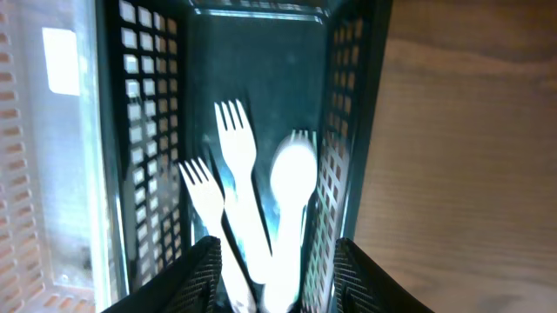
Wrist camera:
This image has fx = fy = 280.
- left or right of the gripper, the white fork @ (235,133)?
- left
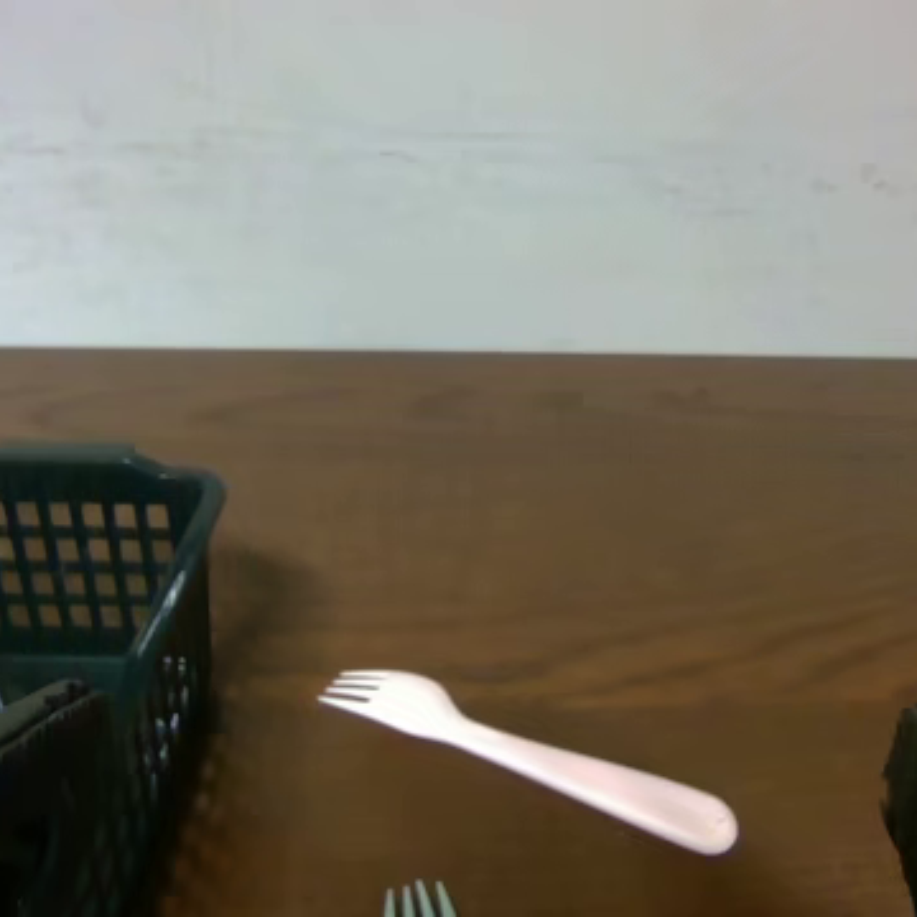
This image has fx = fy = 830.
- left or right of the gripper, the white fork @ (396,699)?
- left
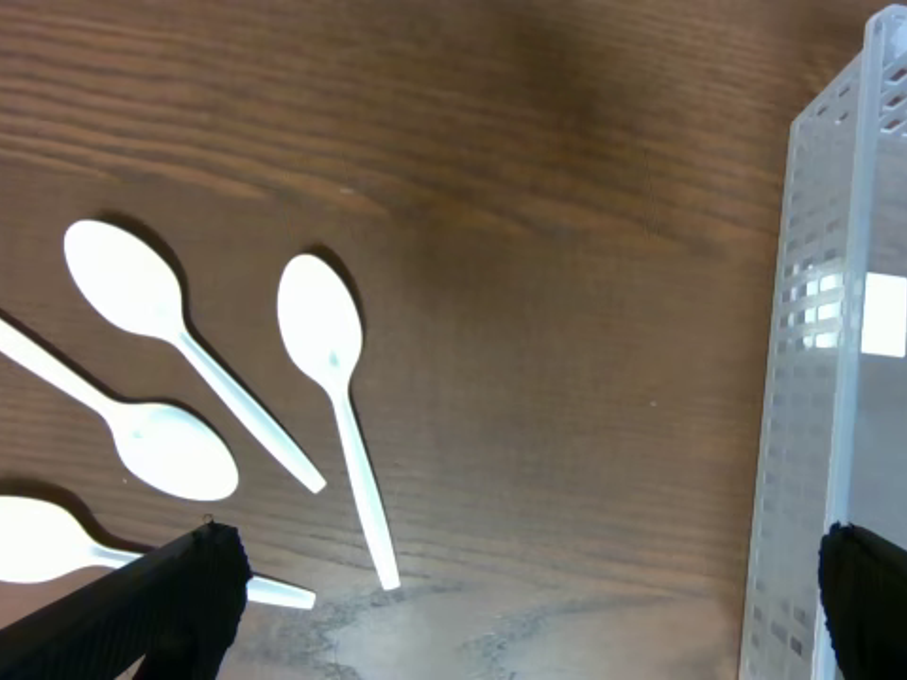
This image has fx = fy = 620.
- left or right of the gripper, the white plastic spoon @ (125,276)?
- left
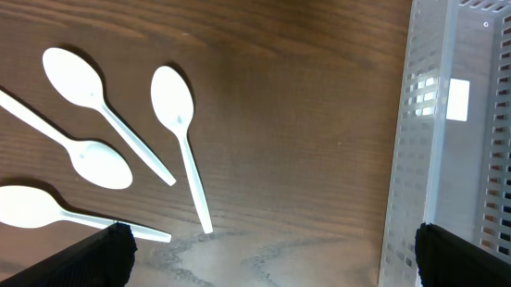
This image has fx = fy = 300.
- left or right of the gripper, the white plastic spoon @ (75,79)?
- left
